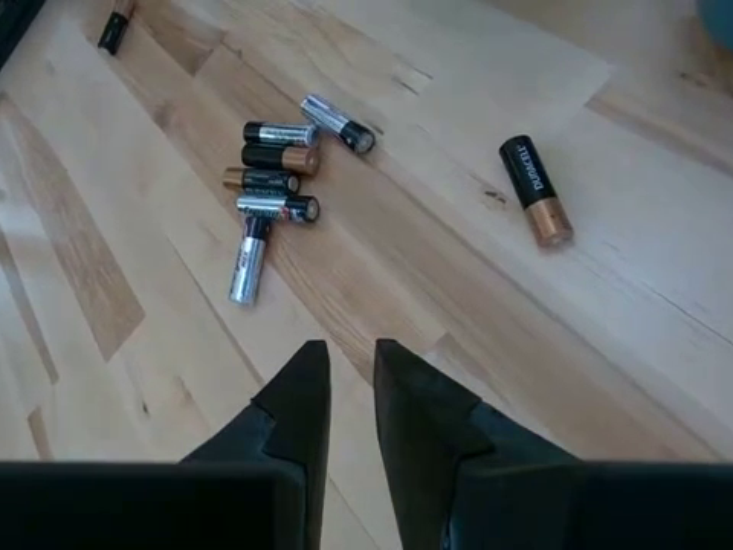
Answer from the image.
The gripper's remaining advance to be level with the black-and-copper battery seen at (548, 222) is 9.8cm.
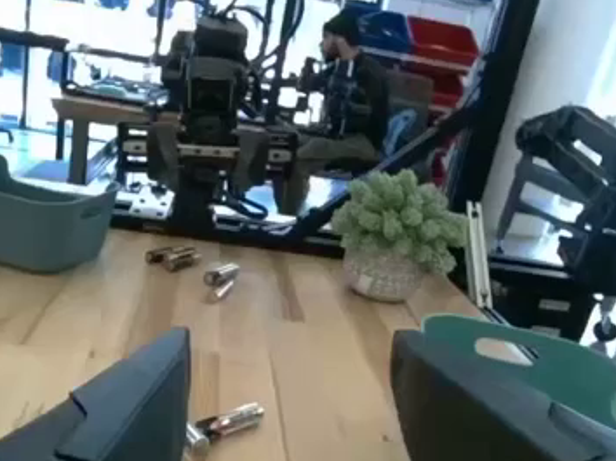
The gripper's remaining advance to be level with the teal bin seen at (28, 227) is 37.4cm.
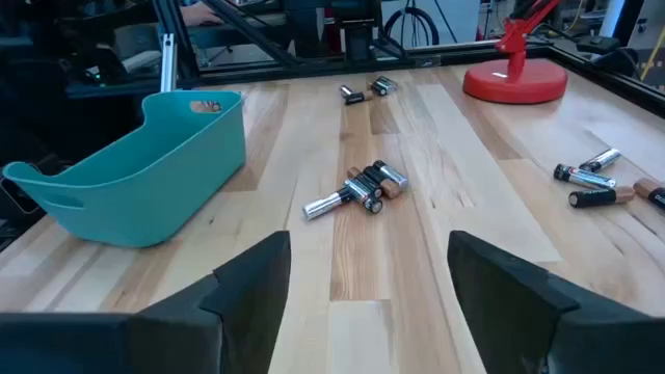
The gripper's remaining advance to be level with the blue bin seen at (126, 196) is 14.6cm.
